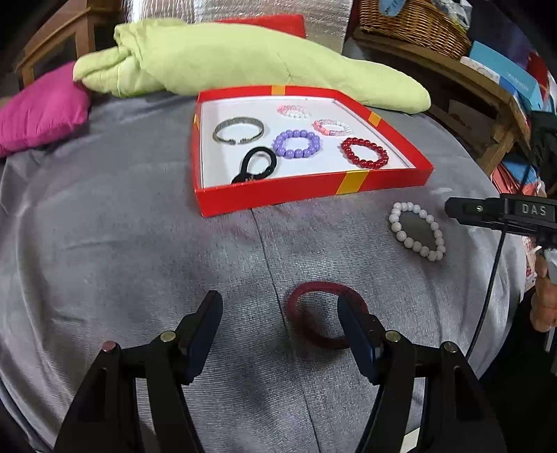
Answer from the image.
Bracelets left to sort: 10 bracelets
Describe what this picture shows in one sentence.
Black gripper arms reach over a grey sheet where two bracelets lie near an open box with more bracelets inside, with pillows and a wicker basket in the background.

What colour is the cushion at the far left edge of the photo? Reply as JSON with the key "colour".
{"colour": "magenta"}

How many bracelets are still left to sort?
10 bracelets

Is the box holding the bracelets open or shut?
Open

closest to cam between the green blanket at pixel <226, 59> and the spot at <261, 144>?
I'd say the spot at <261, 144>.

